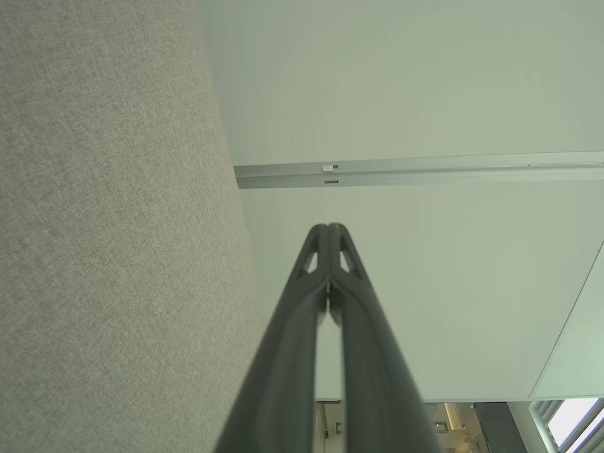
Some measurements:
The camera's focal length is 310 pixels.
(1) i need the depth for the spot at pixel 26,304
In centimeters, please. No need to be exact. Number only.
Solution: 15
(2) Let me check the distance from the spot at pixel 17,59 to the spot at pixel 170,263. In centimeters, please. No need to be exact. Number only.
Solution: 16
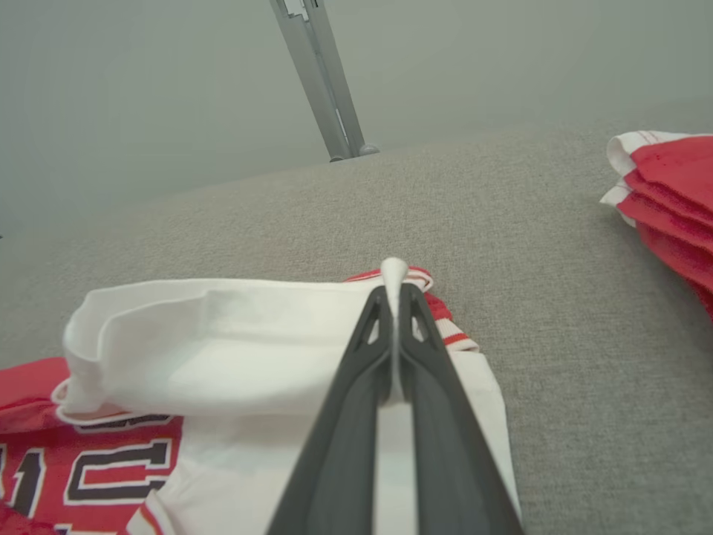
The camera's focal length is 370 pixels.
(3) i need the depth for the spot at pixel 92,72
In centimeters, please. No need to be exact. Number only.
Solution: 65
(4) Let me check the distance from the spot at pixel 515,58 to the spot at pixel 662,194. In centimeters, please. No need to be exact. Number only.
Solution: 50
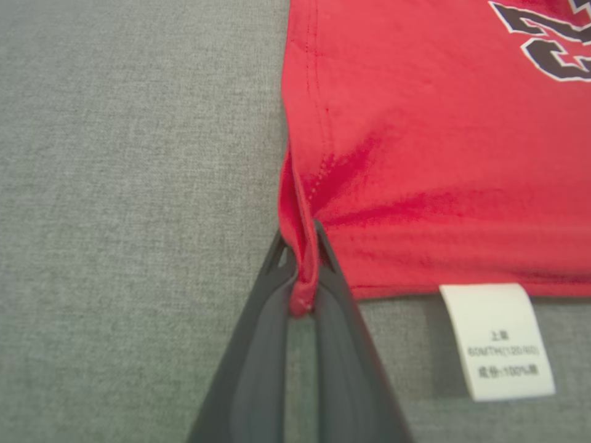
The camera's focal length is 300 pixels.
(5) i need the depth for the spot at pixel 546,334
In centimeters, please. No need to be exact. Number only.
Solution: 10
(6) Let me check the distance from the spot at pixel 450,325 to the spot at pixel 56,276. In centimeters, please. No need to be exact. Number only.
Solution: 13
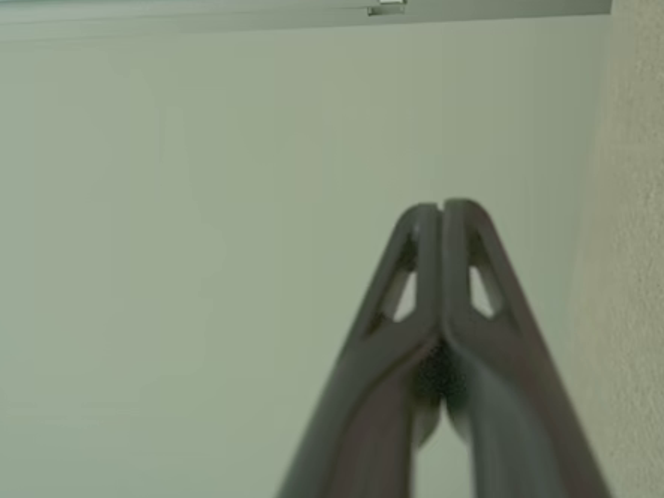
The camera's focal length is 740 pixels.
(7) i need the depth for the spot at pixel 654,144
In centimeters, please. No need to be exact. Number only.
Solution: 32
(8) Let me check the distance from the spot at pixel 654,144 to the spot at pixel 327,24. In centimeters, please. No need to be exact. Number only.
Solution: 37
